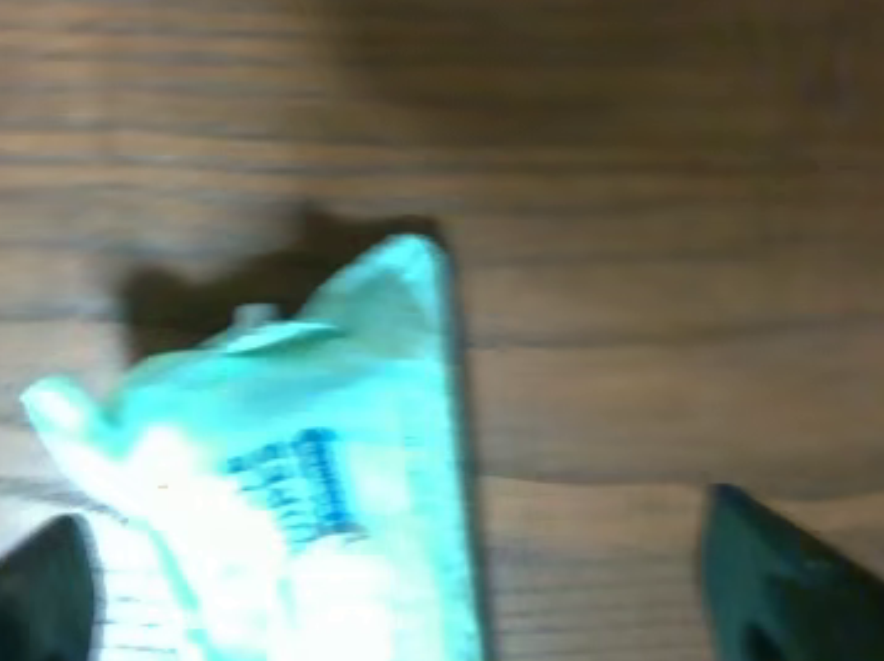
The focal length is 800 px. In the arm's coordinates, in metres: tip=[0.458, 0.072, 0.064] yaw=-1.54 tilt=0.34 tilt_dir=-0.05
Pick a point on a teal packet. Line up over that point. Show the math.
Teal packet: pixel (267, 447)
Spot straight below the gripper: (371, 462)
Gap right in the picture ≈ -0.017 m
Gap up in the picture ≈ 0.004 m
Picture right, in the arm's axes = (cos(yaw), sin(yaw)) = (cos(-1.54), sin(-1.54)) = (0.031, -1.000)
Picture up, in the arm's axes = (-sin(yaw), cos(yaw)) = (1.000, 0.031)
Move = gap right * picture right + gap up * picture up = -0.017 * (0.031, -1.000) + 0.004 * (1.000, 0.031) = (0.003, 0.017) m
New position = tip + move = (0.458, 0.072) + (0.003, 0.017) = (0.461, 0.089) m
Distance to move = sqrt(0.003^2 + 0.017^2) = 0.017 m
Lined up before the move (within 0.02 m)? 0.017 < 0.02, so yes
